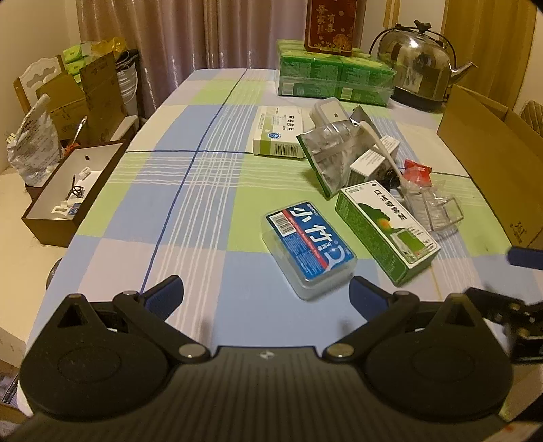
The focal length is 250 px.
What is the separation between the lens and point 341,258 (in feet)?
0.627

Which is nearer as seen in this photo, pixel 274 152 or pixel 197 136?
pixel 274 152

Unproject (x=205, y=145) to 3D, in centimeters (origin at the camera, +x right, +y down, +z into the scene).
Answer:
(-9.1, -10.5, 35.9)

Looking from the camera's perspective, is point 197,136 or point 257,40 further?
point 257,40

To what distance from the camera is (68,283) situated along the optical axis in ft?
0.655

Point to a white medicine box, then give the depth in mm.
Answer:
(278,131), 333 mm

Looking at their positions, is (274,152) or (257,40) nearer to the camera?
(274,152)

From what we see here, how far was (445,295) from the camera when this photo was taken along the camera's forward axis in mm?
198

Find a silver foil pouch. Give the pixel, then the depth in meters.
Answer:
[331, 153], 0.282 meters

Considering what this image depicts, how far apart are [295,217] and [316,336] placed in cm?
10.3

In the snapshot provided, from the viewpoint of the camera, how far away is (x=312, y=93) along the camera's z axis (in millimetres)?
489

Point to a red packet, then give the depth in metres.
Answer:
(417, 170), 0.286 metres

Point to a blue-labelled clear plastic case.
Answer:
[309,247]

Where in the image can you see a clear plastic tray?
[436,209]

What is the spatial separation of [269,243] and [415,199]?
19.2cm

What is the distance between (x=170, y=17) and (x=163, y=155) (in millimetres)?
1148

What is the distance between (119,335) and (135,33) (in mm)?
1512

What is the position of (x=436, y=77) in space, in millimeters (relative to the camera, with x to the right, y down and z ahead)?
(385, -314, 413)

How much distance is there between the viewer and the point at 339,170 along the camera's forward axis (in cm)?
28.2

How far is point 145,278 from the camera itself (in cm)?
21.3

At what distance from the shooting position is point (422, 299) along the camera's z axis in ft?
0.651

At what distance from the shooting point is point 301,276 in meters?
0.186

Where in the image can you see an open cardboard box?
(492, 160)
